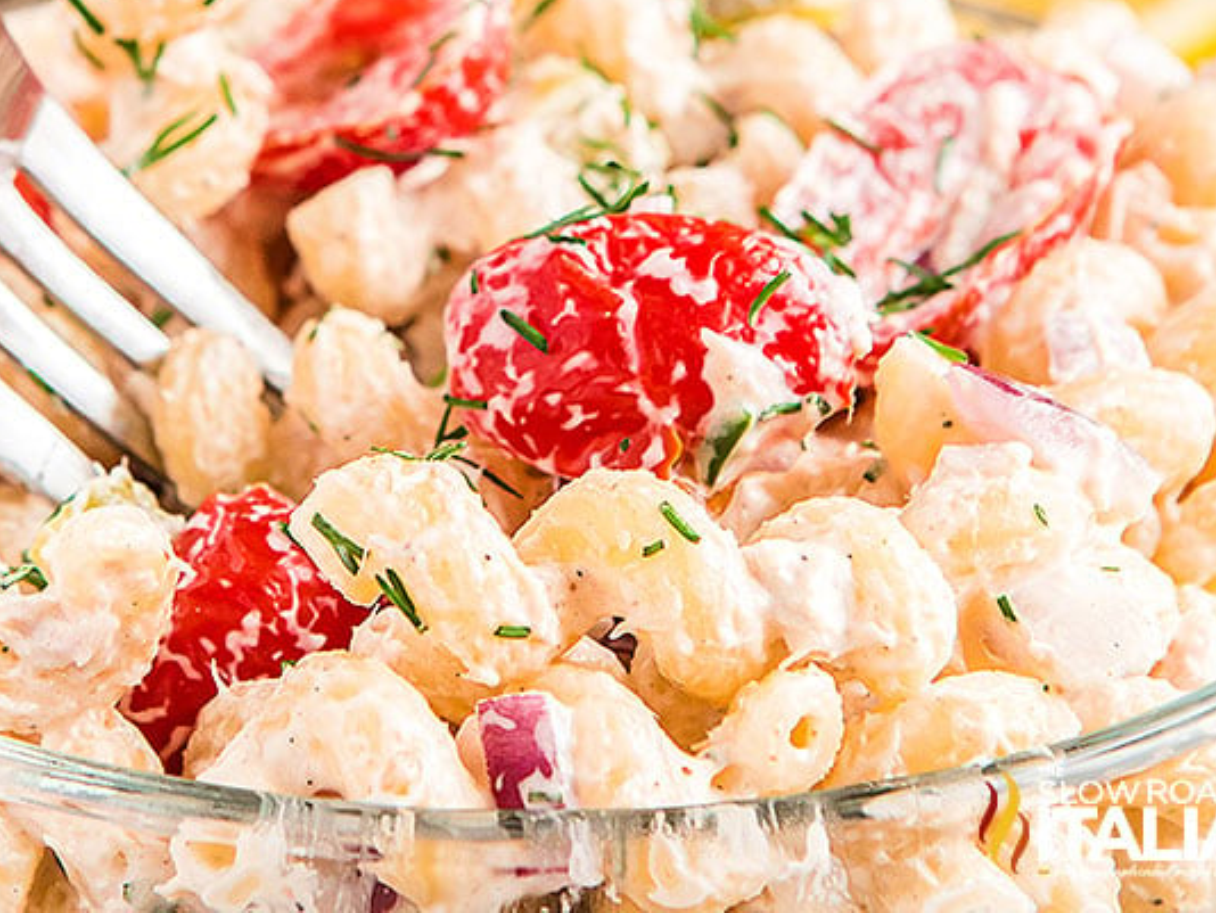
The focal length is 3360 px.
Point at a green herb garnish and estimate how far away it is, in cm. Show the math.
Pixel: (934, 278)
Opposite edges: (877, 306), (1016, 233)
Apparent size = √((1016 − 877)² + (306 − 233)²) = 157 px
Physical size ≈ 1.1 cm
Distance = focal length × physical size / apparent size = 3360 × 1.1 / 157 = 23.5 cm
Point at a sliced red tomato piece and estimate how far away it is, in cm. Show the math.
Pixel: (645, 340)
Opposite edges: (449, 358), (864, 313)
Apparent size = √((864 − 449)² + (358 − 313)²) = 417 px
Physical size ≈ 2.7 cm
Distance = focal length × physical size / apparent size = 3360 × 2.7 / 417 = 21.8 cm
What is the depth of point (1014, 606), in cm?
21.1
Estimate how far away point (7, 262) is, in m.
0.243
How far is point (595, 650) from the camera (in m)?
0.209
